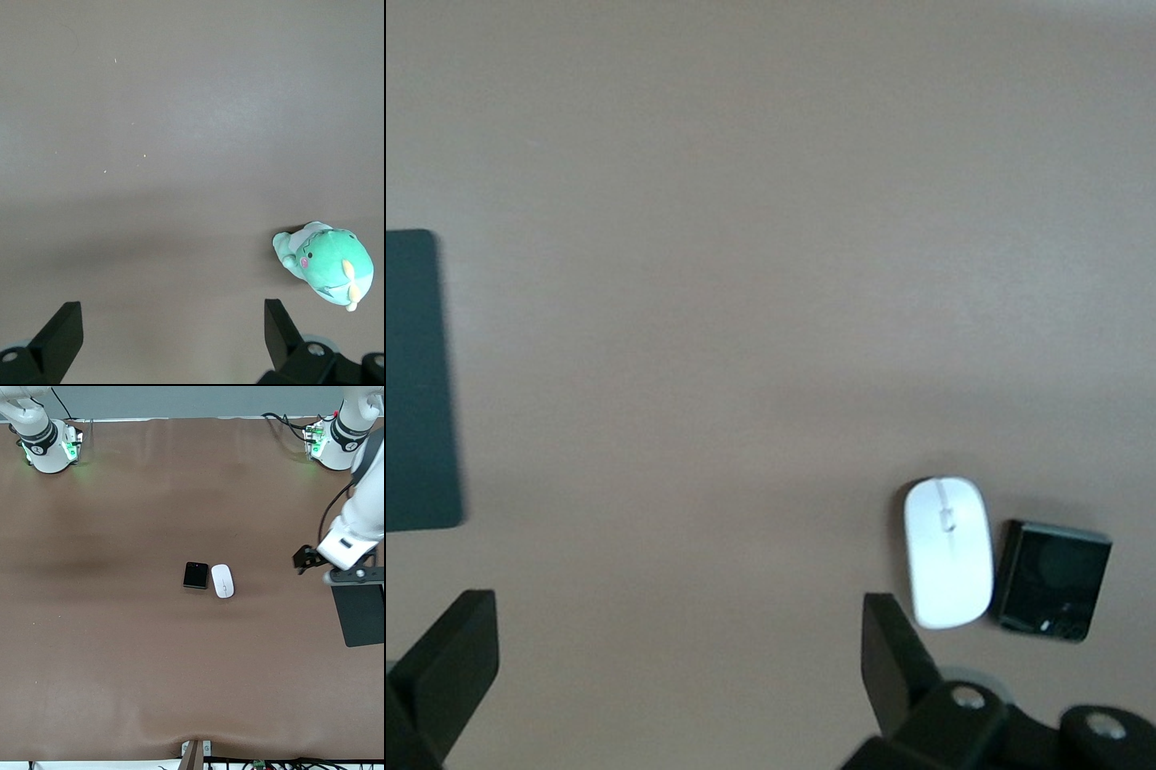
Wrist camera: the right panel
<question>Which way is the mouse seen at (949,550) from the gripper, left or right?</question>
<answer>Looks like right.</answer>
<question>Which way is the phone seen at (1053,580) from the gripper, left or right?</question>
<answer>Looks like right.</answer>
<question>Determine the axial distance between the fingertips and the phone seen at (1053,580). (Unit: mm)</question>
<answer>Something like 290 millimeters.</answer>
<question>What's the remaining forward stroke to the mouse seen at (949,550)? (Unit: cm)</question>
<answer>About 26.9 centimeters.</answer>
